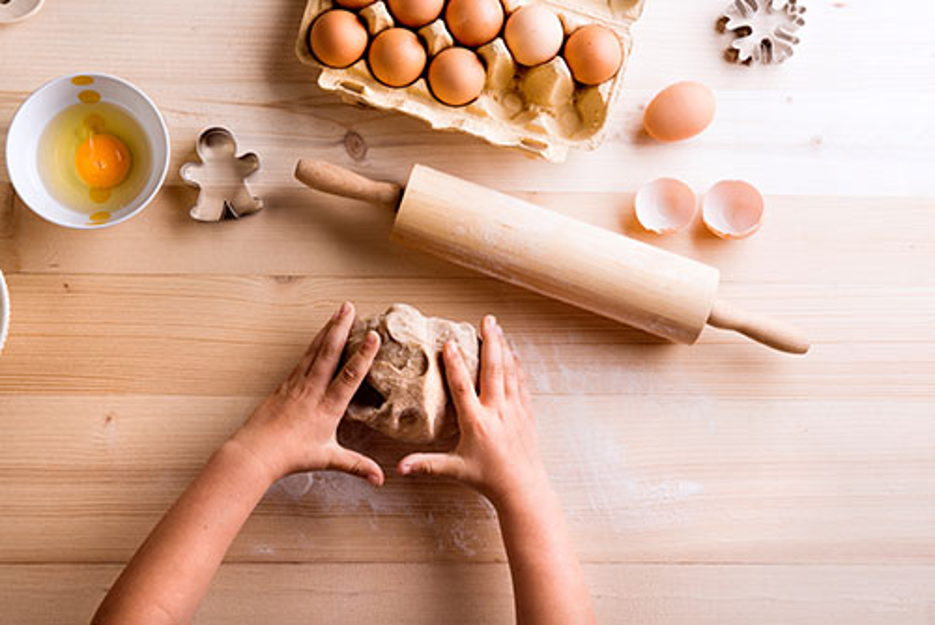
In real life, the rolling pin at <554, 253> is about 40 cm long.
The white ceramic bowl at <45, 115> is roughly 12 cm across.
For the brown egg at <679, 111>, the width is 4 cm.
